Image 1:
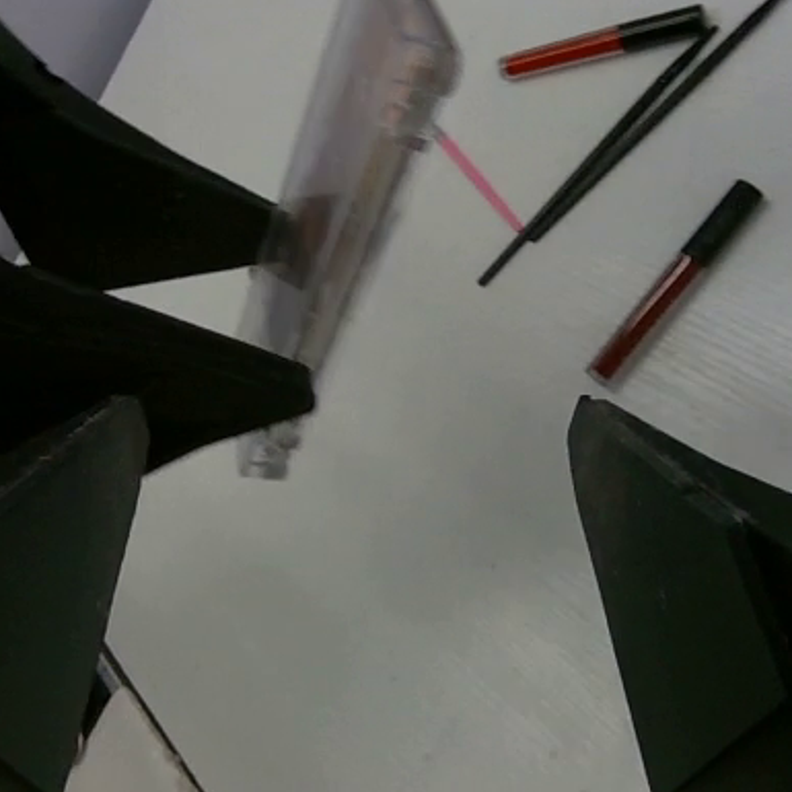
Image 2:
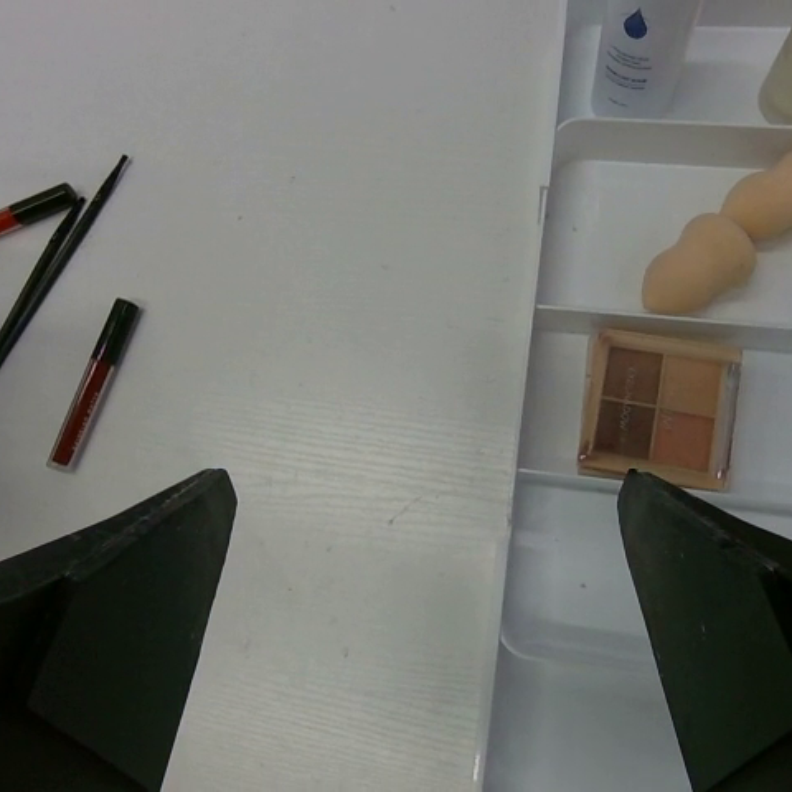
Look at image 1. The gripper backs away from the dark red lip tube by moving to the left.
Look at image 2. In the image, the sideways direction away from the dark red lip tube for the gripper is right.
